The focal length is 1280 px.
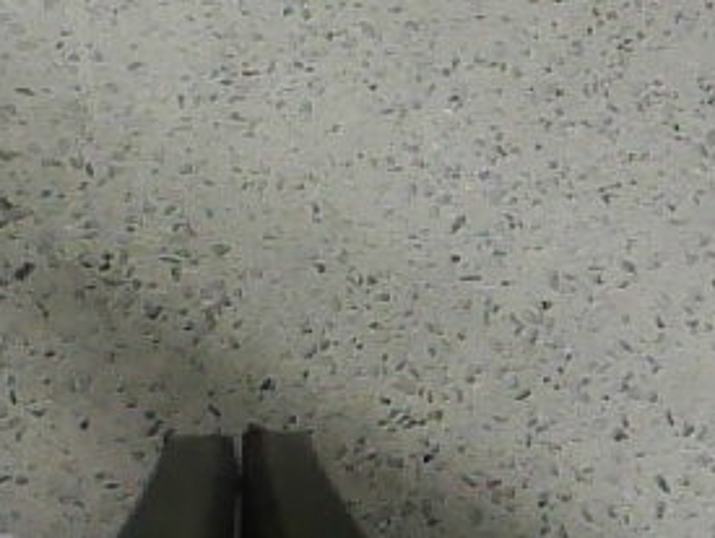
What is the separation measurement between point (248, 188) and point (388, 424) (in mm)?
51

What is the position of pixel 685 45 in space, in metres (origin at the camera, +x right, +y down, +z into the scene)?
(0.068, -0.047, 0.275)

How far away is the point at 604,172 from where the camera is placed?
0.254 metres

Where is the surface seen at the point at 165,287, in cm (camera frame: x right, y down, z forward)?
(-3.4, 0.3, 22.4)

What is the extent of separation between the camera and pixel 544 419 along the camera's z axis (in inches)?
8.89

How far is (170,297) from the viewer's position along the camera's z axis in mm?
223

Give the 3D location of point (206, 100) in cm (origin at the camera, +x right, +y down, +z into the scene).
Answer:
(-2.9, -3.3, 24.4)

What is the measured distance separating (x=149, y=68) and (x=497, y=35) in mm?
73

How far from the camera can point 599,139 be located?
258 mm

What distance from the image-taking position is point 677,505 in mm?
224

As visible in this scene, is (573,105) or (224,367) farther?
(573,105)

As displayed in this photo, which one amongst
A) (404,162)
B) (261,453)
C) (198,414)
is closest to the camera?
(261,453)

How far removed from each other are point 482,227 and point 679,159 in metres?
0.045

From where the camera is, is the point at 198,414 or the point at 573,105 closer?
the point at 198,414

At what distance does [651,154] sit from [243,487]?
17.6cm

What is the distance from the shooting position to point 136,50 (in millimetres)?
247

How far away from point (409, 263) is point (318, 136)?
0.031 m

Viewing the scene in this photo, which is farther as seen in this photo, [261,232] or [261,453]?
[261,232]

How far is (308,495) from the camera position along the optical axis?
99 millimetres

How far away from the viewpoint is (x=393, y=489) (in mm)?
215

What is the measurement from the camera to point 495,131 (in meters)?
0.254

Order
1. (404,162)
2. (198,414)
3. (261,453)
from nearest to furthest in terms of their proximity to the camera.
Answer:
(261,453) < (198,414) < (404,162)

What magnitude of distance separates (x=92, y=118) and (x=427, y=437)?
0.086 meters
